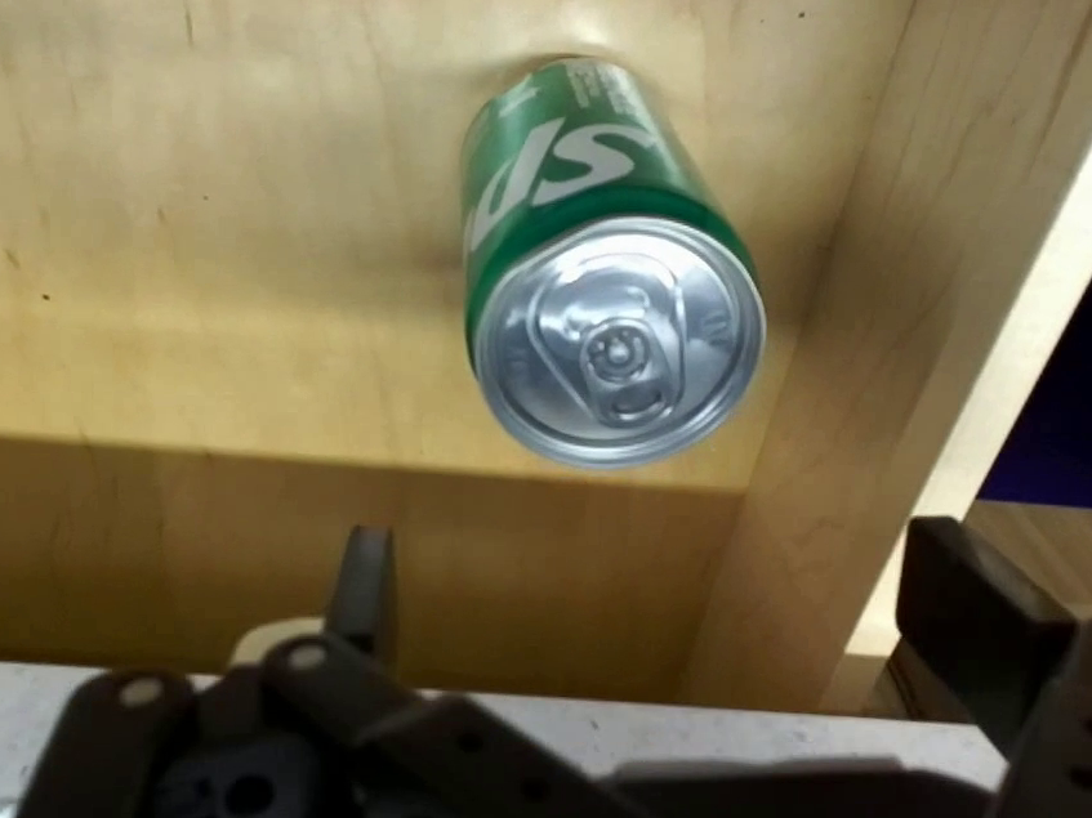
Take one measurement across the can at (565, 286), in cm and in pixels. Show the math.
True size ≈ 5.2 cm
Edges: (467, 349), (709, 196)
Size in pixels = √((709 − 467)² + (349 − 196)²) = 286 px
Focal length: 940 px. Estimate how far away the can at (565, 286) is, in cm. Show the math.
Depth = focal length × true size / size in pixels = 940 × 5.2 / 286 = 17.1 cm
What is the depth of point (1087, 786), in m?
0.084
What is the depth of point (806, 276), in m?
0.280
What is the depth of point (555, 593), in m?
0.353
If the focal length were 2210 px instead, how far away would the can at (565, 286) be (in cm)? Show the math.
Depth = focal length × true size / size in pixels = 2210 × 5.2 / 286 = 40.2 cm
